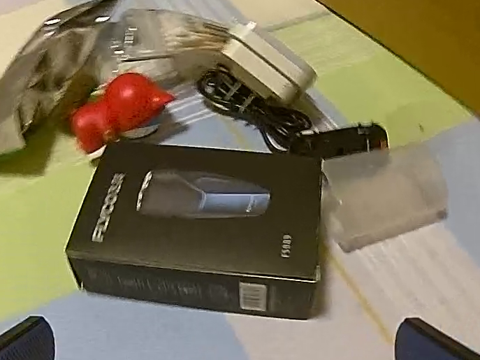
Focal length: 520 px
### Which one could be packed into the other's tight-fitting case, the black box at (198, 227) or the red toy?
the red toy

### Pushed sideways the short way to the frame's border, which border does the red toy hit, right or left?
left

